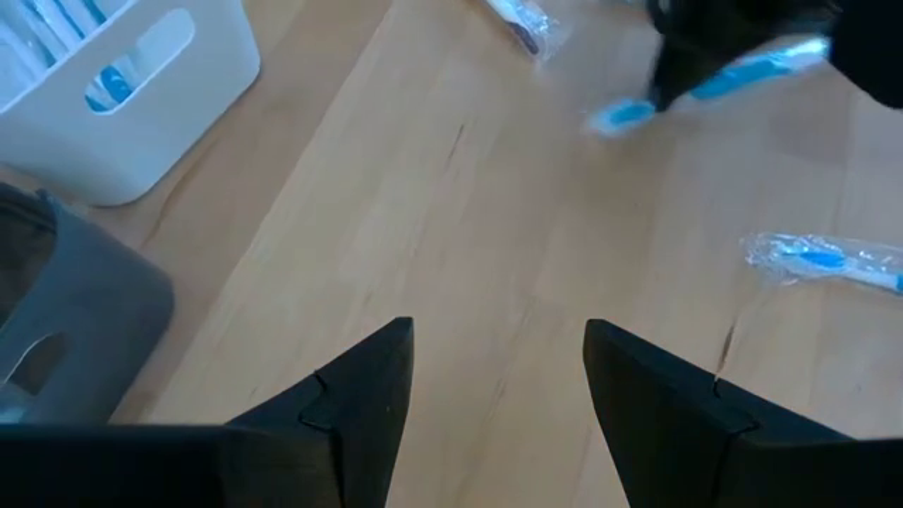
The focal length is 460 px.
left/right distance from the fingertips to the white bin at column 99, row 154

left 166 millimetres

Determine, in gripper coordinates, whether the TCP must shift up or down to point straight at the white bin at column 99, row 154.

up

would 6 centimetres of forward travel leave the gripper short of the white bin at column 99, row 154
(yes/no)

yes

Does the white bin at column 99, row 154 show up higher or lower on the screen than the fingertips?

higher

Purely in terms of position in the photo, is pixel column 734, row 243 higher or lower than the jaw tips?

higher

